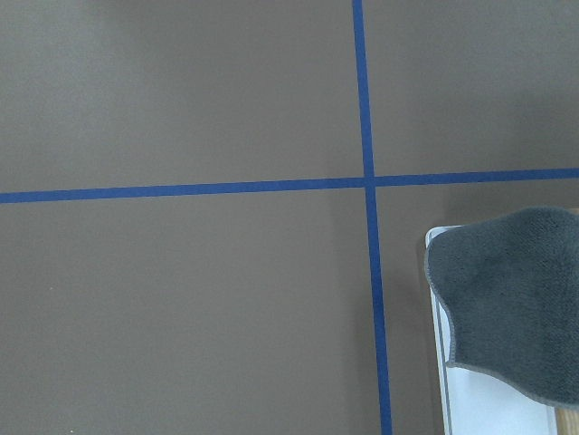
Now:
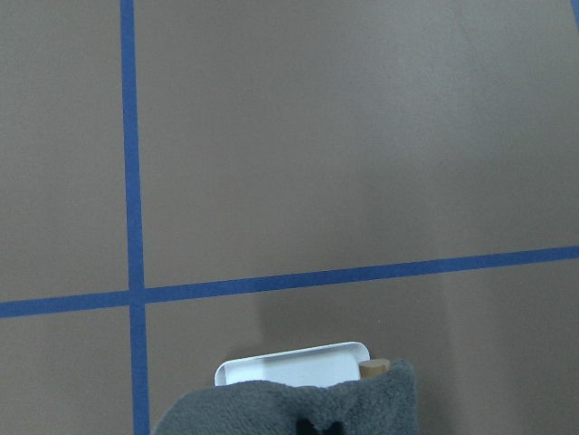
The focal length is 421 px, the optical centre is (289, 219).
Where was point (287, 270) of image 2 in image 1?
[471, 169]
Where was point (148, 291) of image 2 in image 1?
[377, 178]
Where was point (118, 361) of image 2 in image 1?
[358, 222]
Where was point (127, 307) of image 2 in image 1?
[363, 188]
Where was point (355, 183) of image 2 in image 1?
[522, 108]
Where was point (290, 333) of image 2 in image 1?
[473, 212]
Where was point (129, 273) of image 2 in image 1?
[364, 165]
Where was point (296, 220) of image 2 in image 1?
[478, 134]
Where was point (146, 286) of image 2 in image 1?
[375, 175]
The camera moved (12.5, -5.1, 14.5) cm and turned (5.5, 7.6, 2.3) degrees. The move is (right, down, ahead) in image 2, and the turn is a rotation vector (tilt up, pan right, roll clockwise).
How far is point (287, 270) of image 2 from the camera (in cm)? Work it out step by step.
In image 1: (471, 169)
Lens distortion: small
With the camera's turn undone = (471, 169) rotated by (-5.5, -7.6, -2.3) degrees = (406, 205)
Shift in x = 406 − 287 = 119 px
Pixels from centre = 406 − 289 = 117 px
Depth = (focal length × move right − pixels from centre × move ahead) / shift = (421 × 12.5 − 117 × 14.5) / 119 = (5262.5 − 1696.5) / 119 = 3566 / 119 = 30.0 cm
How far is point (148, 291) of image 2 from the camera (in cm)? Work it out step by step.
In image 1: (377, 178)
Lens distortion: small
With the camera's turn undone = (377, 178) rotated by (-5.5, -7.6, -2.3) degrees = (319, 217)
Shift in x = 319 − 148 = 171 px
Pixels from centre = 319 − 289 = 30 px
Depth = (focal length × move right − pixels from centre × move ahead) / shift = (421 × 12.5 − 30 × 14.5) / 171 = (5262.5 − 435) / 171 = 4827.5 / 171 = 28.2 cm
